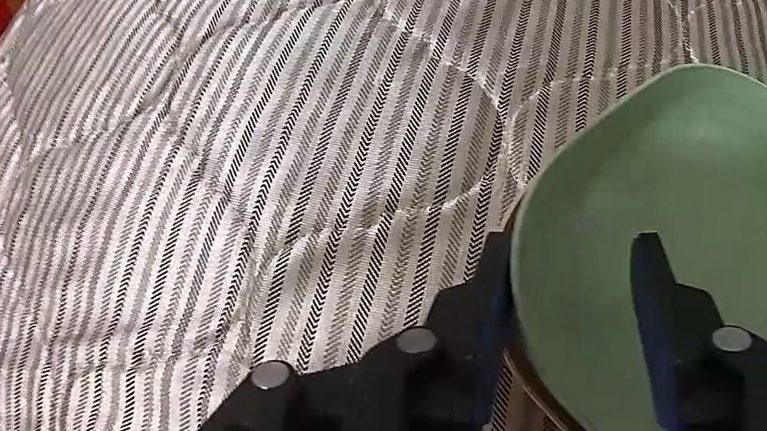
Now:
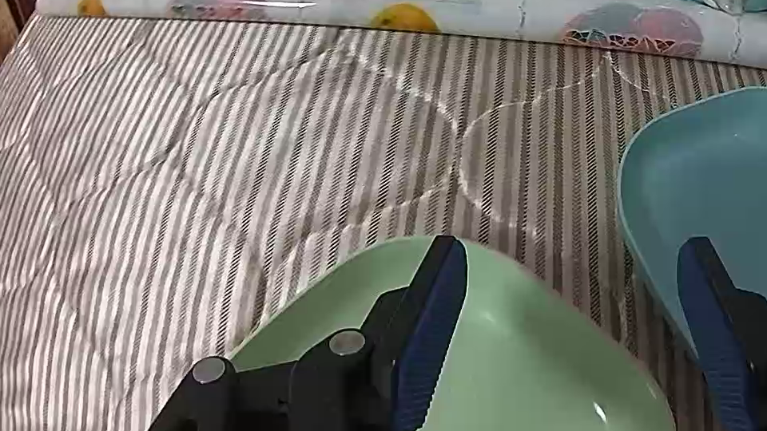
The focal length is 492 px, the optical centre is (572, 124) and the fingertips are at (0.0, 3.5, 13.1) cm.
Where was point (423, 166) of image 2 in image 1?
[659, 37]
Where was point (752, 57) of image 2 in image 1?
out of view
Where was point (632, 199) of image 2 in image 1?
out of view
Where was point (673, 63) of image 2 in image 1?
out of view
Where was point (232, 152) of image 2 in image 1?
out of view
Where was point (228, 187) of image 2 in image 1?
[446, 29]
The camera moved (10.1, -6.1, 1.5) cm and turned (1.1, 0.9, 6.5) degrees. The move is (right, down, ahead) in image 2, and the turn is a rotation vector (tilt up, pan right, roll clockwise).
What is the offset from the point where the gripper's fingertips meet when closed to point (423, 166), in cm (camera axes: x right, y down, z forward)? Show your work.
In image 1: (659, 37)
Lens distortion: small
Corrected for the turn = (659, 37) rotated by (-1.1, -0.9, -6.5) degrees = (641, 38)
Shift in x = 641 − 423 = 218 px
Pixels from centre = 641 − 572 = 69 px
Depth = (focal length × move right − pixels from centre × move ahead) / shift = (492 × 10.1 − 69 × 1.5) / 218 = (4969.2 − 103.5) / 218 = 4865.7 / 218 = 22.3 cm
Right of the camera ≈ -7.0 cm
Down from the camera ≈ 2.0 cm
Offset = (right, down, depth) − fingertips = (-7.0, 2.0, 22.3) − (0.0, 3.5, 13.1) = (-7.0, -1.5, 9.2) cm
If I closed now, would that point be between the fingertips? no
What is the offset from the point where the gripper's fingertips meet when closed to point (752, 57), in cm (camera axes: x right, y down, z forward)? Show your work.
In image 1: out of view, so can't triangulate
Estimated depth ≈ 27.8 cm
Right of the camera ≈ 10.7 cm
Down from the camera ≈ -4.0 cm
Offset = (right, down, depth) − fingertips = (10.7, -4.0, 27.8) − (0.0, 3.5, 13.1) = (10.7, -7.5, 14.7) cm
If I closed now, would that point be between the fingertips? no
